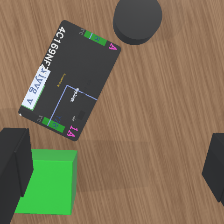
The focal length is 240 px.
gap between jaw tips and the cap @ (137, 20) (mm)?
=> 119 mm
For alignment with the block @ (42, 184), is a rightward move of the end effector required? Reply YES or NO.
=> NO
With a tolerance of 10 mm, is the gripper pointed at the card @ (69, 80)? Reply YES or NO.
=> NO
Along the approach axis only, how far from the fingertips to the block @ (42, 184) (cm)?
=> 3.6 cm
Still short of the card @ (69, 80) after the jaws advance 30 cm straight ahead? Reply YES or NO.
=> NO
